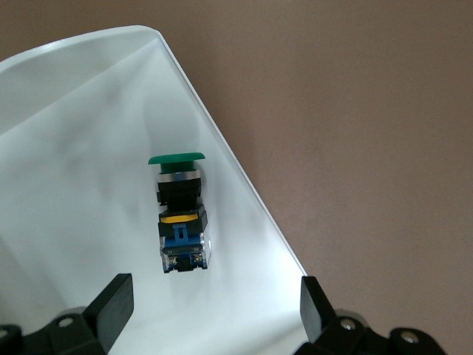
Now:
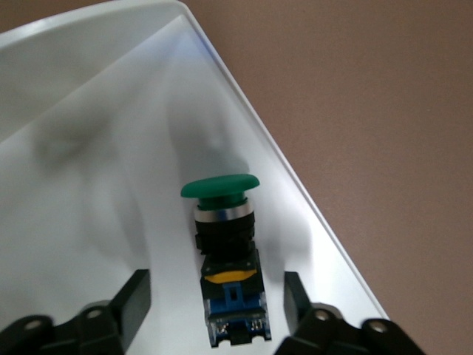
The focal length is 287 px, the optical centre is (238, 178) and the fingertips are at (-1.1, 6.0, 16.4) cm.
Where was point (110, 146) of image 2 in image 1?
[95, 133]
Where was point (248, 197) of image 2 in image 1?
[197, 167]
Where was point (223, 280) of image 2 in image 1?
[173, 221]
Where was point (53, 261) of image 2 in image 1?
[47, 217]
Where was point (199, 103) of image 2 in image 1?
[166, 102]
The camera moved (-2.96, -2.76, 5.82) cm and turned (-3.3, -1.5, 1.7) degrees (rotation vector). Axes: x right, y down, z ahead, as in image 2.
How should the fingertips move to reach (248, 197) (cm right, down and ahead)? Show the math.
In image 1: (197, 167)
Lens distortion: small
With the camera's turn undone = (197, 167) rotated by (3.3, 1.5, -1.7) degrees = (204, 152)
Parallax in y = 152 - 197 = -45 px
Pixels from centre = 152 - 178 = -26 px
Depth = (focal length × move down - pixels from centre × move ahead) / parallax = (287 × (-2.76) - (-26) × 5.82) / (-45) = (-792.12 - (-151.32)) / (-45) = -640.8 / (-45) = 14.2 cm
Right of the camera = (x - centre x) × depth / focal length = (248 - 238) × 14.2 / 287 = 0.5 cm
Down from the camera = (y - centre y) × depth / focal length = (197 - 178) × 14.2 / 287 = 0.9 cm
Offset = (right, down, depth) - fingertips = (0.5, 0.9, 14.2) - (-1.1, 6.0, 16.4) = (1.6, -5.1, -2.2) cm
Between the fingers? no
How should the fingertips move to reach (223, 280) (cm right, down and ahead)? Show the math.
In image 1: (173, 221)
Lens distortion: small
With the camera's turn undone = (173, 221) rotated by (3.3, 1.5, -1.7) degrees = (182, 206)
Parallax in y = 206 - 280 = -74 px
Pixels from centre = 206 - 178 = 28 px
Depth = (focal length × move down - pixels from centre × move ahead) / parallax = (287 × (-2.76) - 28 × 5.82) / (-74) = (-792.12 - 162.96) / (-74) = -955.08 / (-74) = 12.9 cm
Right of the camera = (x - centre x) × depth / focal length = (223 - 238) × 12.9 / 287 = -0.7 cm
Down from the camera = (y - centre y) × depth / focal length = (280 - 178) × 12.9 / 287 = 4.6 cm
Offset = (right, down, depth) - fingertips = (-0.7, 4.6, 12.9) - (-1.1, 6.0, 16.4) = (0.4, -1.4, -3.5) cm
Between the fingers? maybe
